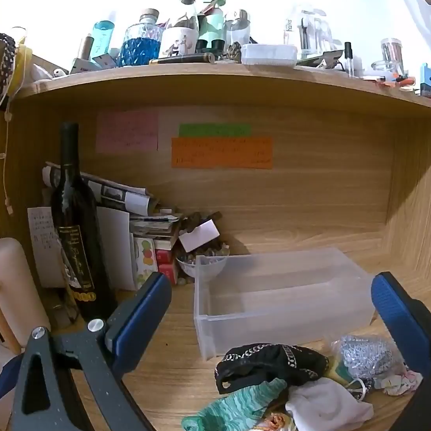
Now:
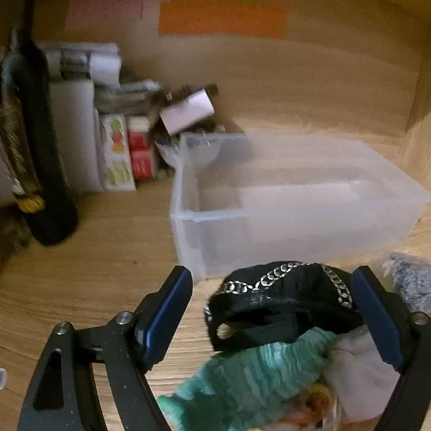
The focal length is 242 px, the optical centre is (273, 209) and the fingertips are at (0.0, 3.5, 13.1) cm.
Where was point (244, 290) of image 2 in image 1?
[236, 358]
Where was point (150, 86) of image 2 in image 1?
[170, 218]
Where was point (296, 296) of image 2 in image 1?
[265, 361]
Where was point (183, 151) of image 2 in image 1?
[198, 268]
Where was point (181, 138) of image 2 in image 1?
[196, 257]
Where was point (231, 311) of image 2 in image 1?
[228, 369]
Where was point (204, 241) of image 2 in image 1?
[214, 331]
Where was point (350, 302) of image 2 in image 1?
[295, 364]
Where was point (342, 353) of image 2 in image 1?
[298, 396]
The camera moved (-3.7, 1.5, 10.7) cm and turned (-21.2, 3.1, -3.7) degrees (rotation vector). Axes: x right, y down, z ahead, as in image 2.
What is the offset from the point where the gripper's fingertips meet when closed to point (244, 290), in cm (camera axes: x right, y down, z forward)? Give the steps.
Same point in image 1: (236, 358)
Lens distortion: too large to triangulate
Depth by eye ≈ 11.4 cm
Right of the camera ≈ -1.4 cm
Down from the camera ≈ 4.0 cm
Offset = (right, down, depth) − fingertips = (-1.4, 4.0, 11.4) − (0.0, 3.5, 13.1) = (-1.4, 0.5, -1.7) cm
Between the fingers? yes
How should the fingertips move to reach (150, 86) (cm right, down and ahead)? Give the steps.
Same point in image 1: (170, 218)
Lens distortion: too large to triangulate
Depth by eye ≈ 23.8 cm
Right of the camera ≈ -14.9 cm
Down from the camera ≈ -14.9 cm
Offset = (right, down, depth) − fingertips = (-14.9, -14.9, 23.8) − (0.0, 3.5, 13.1) = (-14.9, -18.4, 10.7) cm
Between the fingers? no
